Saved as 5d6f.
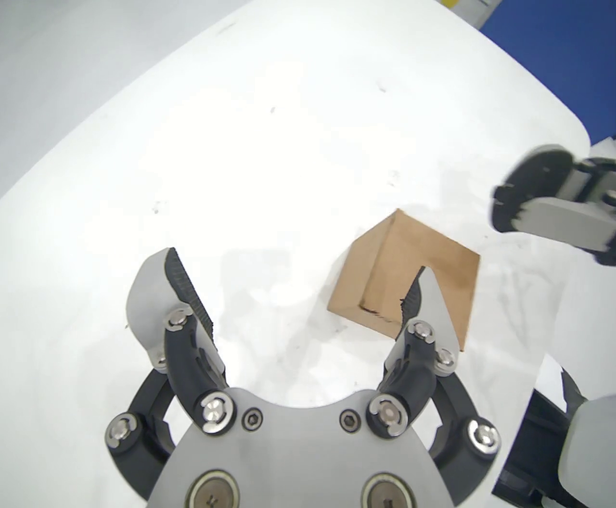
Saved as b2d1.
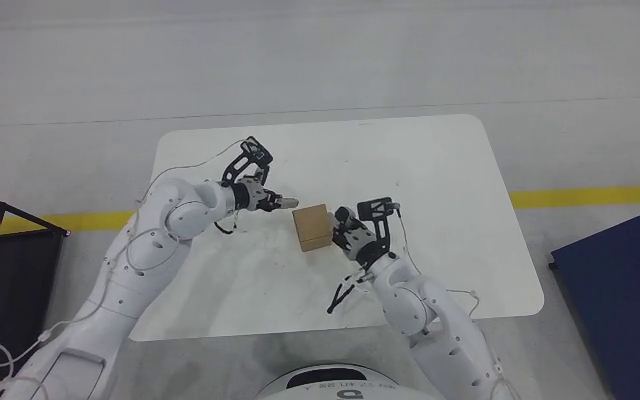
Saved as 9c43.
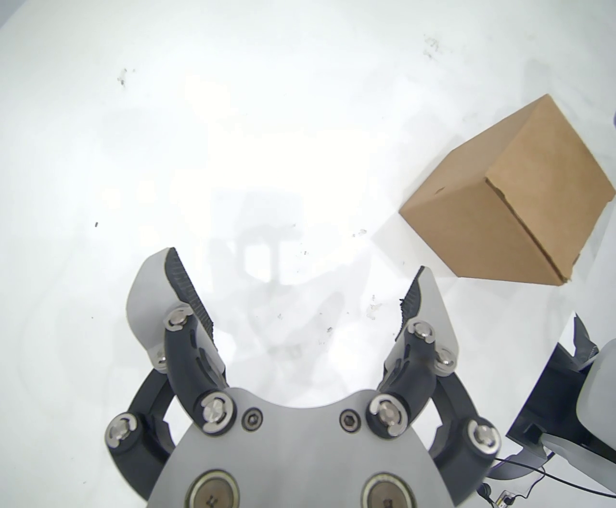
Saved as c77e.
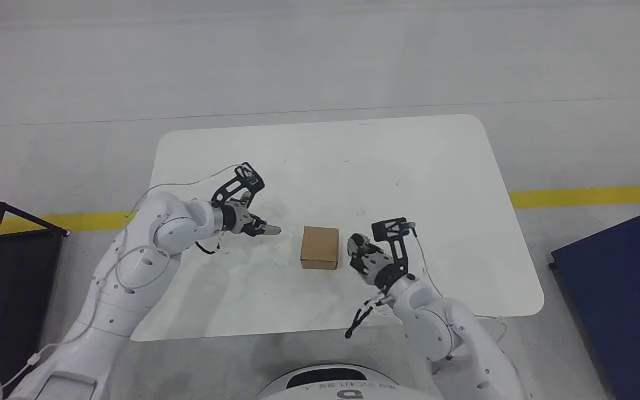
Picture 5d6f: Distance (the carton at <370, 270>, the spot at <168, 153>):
237 mm.
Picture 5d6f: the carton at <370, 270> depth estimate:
163 mm.
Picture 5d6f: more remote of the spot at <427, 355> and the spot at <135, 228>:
The spot at <135, 228>.
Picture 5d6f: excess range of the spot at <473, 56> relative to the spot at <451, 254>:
189 mm.
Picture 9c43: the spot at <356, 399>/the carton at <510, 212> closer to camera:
The spot at <356, 399>.
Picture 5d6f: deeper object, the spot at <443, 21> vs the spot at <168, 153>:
The spot at <443, 21>.
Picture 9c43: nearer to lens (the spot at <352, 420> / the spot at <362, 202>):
The spot at <352, 420>.
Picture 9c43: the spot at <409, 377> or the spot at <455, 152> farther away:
The spot at <455, 152>.
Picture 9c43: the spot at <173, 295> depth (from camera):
80 mm.
